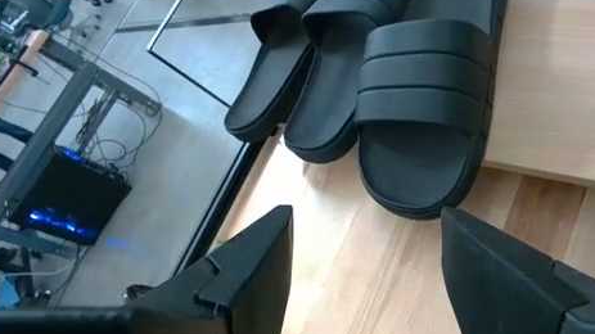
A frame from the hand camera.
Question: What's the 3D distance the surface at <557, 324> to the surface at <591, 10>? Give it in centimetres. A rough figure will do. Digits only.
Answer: 32

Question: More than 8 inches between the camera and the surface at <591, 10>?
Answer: yes

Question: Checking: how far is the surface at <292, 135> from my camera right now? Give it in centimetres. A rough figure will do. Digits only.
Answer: 40

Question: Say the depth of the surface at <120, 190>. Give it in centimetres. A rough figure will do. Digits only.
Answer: 279

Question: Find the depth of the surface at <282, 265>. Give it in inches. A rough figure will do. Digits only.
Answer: 4

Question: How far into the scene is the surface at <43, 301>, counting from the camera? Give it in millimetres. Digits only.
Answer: 2970

